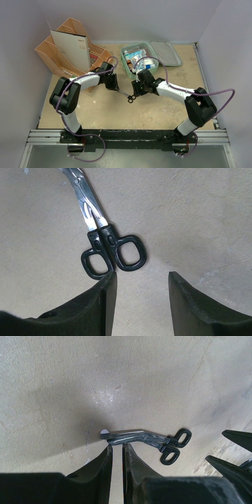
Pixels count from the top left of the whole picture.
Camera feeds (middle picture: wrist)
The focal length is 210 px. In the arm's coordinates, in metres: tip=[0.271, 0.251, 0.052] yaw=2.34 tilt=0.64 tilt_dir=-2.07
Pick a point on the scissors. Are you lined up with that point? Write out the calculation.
Scissors: pixel (112, 255)
Spot straight below the gripper: (152, 258)
Gap right in the image ~ -0.037 m
Gap up in the image ~ 0.001 m
Image right, in the arm's axes = (cos(yaw), sin(yaw)) = (cos(2.34), sin(2.34)) = (-0.696, 0.718)
Image up, in the arm's axes = (-sin(yaw), cos(yaw)) = (-0.718, -0.696)
Move = gap right * image right + gap up * image up = -0.037 * (-0.696, 0.718) + 0.001 * (-0.718, -0.696) = (0.025, -0.027) m
Goal = tip + move = (0.271, 0.251) + (0.025, -0.027) = (0.296, 0.224) m
Distance to move = sqrt(0.025**2 + (-0.027)**2) = 0.037 m
Lined up (within 0.02 m)? 0.037 >= 0.02, so no
